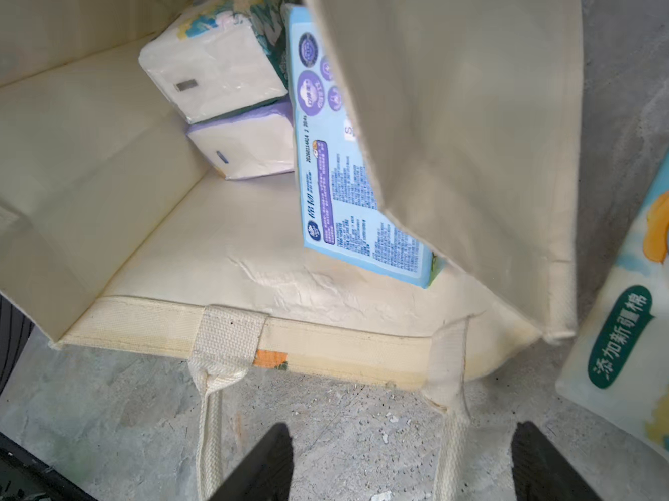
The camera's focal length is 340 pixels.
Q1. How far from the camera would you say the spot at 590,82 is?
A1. I'd estimate 232 mm.

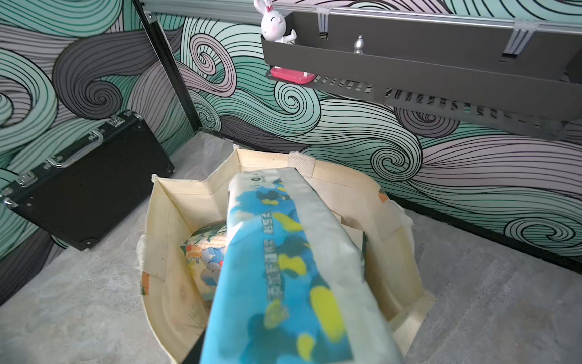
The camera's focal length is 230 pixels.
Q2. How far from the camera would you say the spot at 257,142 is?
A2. I'd estimate 791 mm.

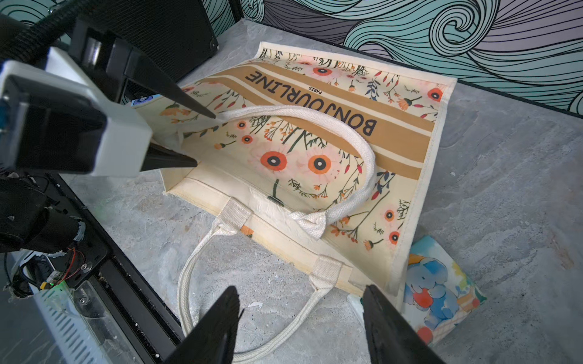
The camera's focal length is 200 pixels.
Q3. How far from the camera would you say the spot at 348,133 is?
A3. I'd estimate 247 mm.

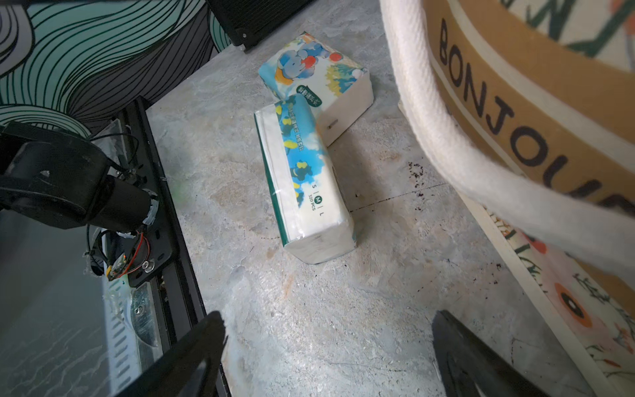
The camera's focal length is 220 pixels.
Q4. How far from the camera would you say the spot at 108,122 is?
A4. I'd estimate 503 mm.

